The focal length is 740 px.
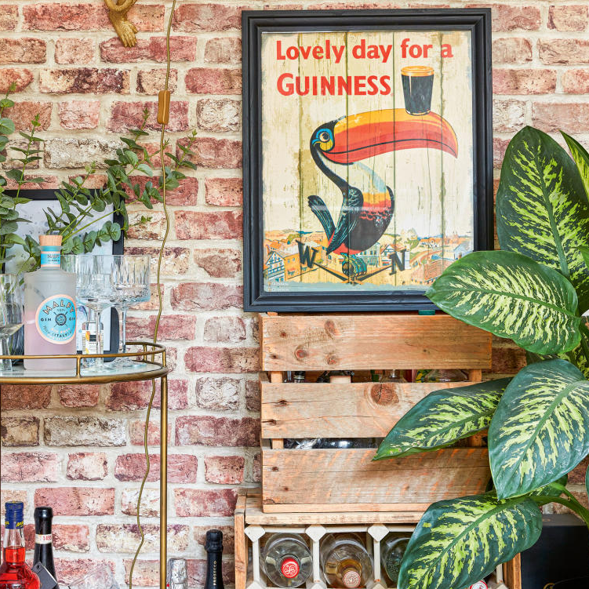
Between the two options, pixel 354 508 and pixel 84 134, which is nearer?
pixel 354 508

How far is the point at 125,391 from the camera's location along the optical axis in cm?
166

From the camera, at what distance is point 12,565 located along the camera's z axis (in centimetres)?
137

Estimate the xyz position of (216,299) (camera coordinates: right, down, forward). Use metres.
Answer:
(-0.18, 0.01, 1.67)

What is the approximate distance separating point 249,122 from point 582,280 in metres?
0.77

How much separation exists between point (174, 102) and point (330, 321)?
25.0 inches

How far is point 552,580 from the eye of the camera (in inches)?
57.3

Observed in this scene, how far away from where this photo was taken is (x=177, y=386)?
65.1 inches

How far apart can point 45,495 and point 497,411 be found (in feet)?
3.36

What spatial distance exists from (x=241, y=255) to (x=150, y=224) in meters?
0.22

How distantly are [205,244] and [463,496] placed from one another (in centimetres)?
76

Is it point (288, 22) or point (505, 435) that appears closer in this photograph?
point (505, 435)

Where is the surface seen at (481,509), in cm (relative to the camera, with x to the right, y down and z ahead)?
(31, 35, 122)

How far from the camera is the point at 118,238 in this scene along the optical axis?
156 centimetres

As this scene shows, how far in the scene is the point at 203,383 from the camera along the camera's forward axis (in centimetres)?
166

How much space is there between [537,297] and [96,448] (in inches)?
39.1

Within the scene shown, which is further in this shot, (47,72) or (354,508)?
(47,72)

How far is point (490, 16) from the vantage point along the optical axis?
167cm

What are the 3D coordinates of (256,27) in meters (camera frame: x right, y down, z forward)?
(-0.09, -0.59, 1.66)

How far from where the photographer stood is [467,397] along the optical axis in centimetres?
132

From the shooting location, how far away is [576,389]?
3.93 feet

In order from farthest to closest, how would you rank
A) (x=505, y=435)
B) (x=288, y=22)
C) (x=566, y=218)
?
(x=288, y=22)
(x=566, y=218)
(x=505, y=435)

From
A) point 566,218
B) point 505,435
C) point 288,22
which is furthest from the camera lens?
point 288,22
